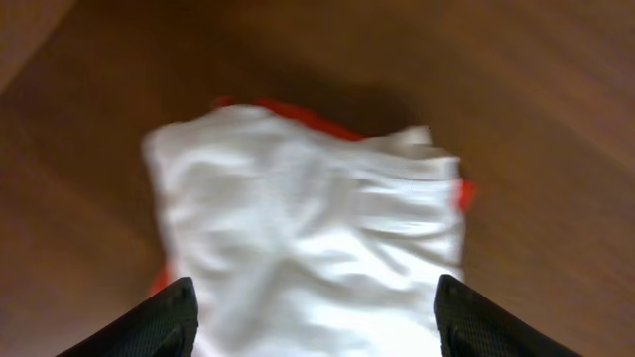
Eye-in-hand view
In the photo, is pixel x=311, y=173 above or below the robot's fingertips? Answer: above
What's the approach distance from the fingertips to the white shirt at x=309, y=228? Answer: 8.7 cm
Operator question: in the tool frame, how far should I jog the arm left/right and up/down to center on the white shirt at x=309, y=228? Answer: 0.5 cm left; 3.7 cm down
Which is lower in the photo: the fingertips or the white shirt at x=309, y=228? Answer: the fingertips
